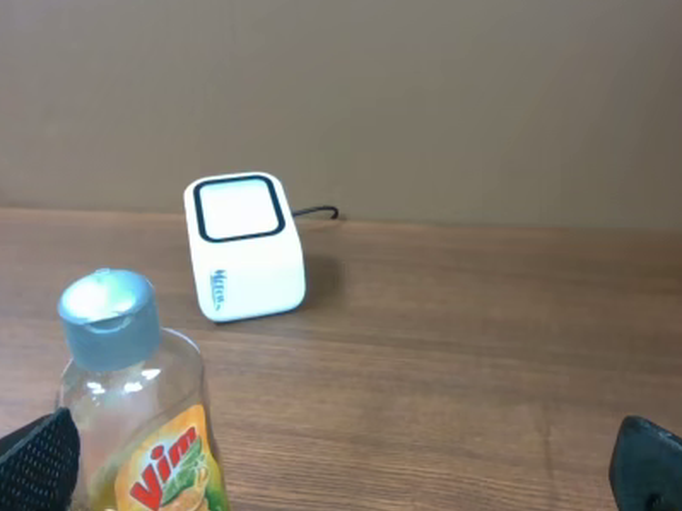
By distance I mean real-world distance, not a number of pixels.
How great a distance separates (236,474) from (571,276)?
353mm

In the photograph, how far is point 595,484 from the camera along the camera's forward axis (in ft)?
1.021

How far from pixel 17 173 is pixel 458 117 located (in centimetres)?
54.2

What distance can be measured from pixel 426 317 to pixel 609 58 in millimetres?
309

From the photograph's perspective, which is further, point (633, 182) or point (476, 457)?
point (633, 182)

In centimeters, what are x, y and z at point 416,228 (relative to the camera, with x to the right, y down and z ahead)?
(8.4, -3.1, 61.7)

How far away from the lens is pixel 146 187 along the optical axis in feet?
2.199

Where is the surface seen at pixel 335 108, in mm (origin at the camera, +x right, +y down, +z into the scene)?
(-5, -157, 587)

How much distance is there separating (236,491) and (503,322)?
249 mm

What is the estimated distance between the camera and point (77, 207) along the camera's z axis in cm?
70.0

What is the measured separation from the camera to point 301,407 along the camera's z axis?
1.222ft

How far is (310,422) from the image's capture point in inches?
14.15

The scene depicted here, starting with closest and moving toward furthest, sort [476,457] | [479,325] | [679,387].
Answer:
[476,457] → [679,387] → [479,325]

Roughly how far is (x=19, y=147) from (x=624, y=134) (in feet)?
2.264

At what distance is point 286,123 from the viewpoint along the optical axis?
0.604 meters

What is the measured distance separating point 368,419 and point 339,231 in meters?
0.289

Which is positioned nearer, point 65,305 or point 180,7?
point 65,305

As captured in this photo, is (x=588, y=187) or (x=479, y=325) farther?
(x=588, y=187)

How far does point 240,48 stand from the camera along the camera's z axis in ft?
1.881

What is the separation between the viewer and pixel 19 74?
2.055 feet

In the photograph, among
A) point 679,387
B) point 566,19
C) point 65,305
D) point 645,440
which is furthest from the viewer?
point 566,19

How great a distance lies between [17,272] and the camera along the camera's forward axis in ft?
1.809

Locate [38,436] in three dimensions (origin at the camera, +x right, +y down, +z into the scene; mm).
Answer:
(-46, 27, 84)
